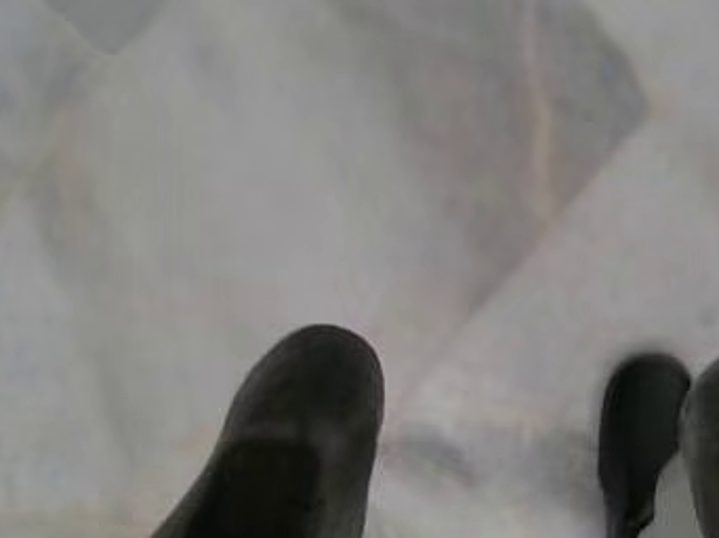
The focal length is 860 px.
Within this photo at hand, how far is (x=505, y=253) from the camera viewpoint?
1.999 ft

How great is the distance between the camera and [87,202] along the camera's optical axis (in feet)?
2.210

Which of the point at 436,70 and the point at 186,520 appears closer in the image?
the point at 186,520

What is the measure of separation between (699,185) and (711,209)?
1.9 cm

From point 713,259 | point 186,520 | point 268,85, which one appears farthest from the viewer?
point 268,85

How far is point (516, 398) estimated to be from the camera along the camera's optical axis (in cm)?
60.3

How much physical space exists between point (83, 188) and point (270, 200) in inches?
5.63

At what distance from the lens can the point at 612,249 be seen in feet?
1.951

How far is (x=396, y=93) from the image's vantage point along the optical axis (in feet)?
2.067

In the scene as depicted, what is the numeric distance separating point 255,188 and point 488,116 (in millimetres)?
178

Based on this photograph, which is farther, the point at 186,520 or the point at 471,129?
the point at 471,129

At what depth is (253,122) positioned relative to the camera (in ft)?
2.133

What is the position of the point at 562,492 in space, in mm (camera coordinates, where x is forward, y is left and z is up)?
(593, -146, -162)

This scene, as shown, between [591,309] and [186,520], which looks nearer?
[186,520]

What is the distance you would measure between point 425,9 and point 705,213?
0.247m

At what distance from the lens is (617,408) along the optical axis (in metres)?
0.578

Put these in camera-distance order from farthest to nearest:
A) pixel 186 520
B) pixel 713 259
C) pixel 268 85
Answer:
pixel 268 85
pixel 713 259
pixel 186 520

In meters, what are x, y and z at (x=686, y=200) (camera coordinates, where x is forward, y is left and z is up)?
(0.586, -0.231, 0.049)

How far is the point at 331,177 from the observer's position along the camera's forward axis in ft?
2.090

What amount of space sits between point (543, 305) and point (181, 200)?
0.911 ft

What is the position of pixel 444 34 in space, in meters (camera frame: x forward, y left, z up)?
(0.625, -0.062, 0.167)

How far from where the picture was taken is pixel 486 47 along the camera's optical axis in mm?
619

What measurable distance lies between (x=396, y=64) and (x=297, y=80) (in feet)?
0.240
